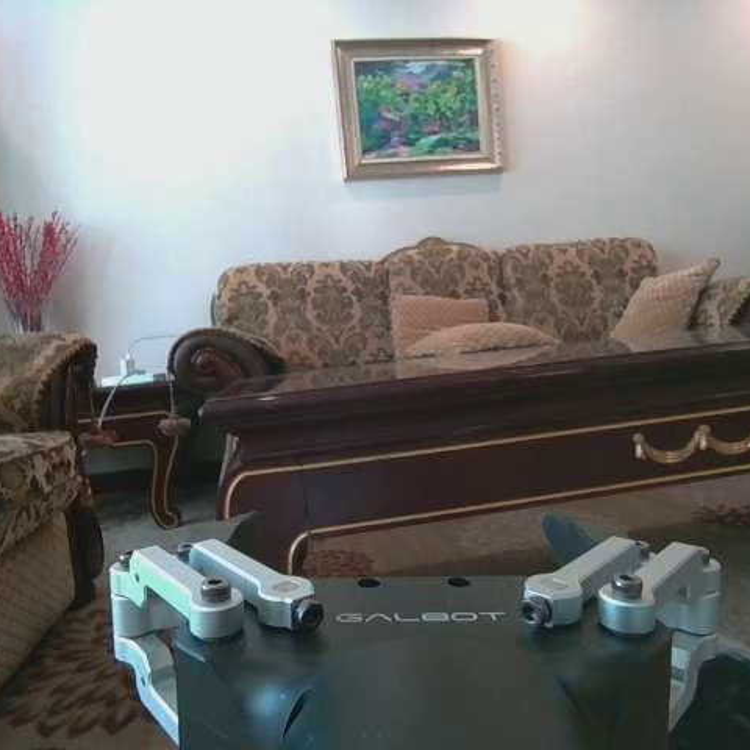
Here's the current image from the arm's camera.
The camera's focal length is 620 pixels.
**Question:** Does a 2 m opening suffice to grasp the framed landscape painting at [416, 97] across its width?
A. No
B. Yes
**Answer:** B

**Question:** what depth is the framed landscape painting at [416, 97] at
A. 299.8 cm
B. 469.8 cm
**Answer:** A

